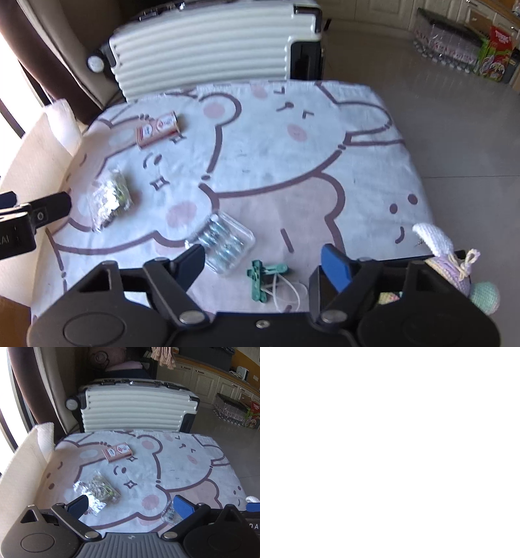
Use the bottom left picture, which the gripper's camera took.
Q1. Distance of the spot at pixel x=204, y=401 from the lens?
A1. About 50.0 inches

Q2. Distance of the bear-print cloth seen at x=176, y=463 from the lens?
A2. About 17.0 inches

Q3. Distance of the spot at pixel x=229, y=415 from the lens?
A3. About 43.4 inches

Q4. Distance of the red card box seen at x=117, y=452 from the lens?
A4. About 17.4 inches

